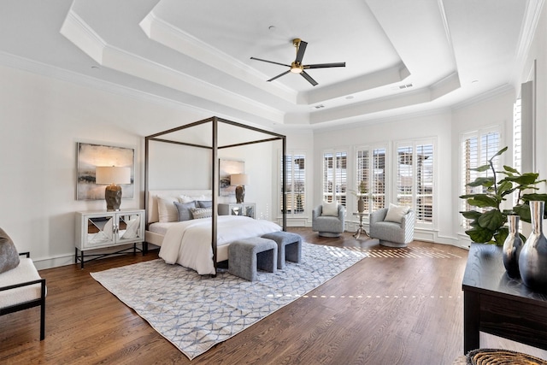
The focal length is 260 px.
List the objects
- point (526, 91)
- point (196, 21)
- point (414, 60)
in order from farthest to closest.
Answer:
point (414, 60), point (196, 21), point (526, 91)

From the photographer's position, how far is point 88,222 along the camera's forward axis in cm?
404

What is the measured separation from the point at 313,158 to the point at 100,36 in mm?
5917

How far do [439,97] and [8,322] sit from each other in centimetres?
700

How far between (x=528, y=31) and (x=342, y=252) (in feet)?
13.1

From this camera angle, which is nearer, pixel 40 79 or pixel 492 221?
pixel 492 221

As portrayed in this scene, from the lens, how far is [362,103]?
6.33 meters

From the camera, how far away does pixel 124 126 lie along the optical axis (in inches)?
188

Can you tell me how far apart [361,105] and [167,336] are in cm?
601

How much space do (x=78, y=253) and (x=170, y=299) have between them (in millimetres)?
2388

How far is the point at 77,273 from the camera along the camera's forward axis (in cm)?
378

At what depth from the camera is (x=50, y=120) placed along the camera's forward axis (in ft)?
13.0

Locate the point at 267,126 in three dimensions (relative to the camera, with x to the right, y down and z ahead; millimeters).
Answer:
(-158, -1578, 7508)

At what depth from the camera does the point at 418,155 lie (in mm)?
6285

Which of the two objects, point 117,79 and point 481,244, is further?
point 117,79

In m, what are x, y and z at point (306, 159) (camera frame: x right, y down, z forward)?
(1.01, -0.71, 8.08)

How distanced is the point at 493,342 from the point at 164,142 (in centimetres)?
544

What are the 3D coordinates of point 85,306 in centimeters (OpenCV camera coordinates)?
(-198, 131, 279)

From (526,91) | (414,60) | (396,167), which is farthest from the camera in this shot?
(396,167)

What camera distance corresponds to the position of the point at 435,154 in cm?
602

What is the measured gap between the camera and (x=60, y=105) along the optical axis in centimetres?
405

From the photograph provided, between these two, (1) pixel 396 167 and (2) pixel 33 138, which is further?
(1) pixel 396 167

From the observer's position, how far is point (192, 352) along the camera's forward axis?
204cm
